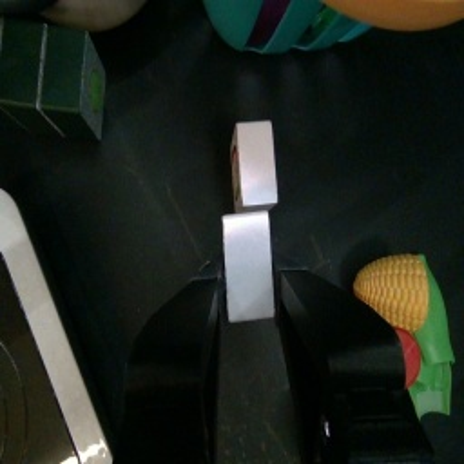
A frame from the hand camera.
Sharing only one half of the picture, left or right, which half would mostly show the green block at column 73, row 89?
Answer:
left
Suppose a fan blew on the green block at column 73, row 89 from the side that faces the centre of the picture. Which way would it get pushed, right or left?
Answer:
left
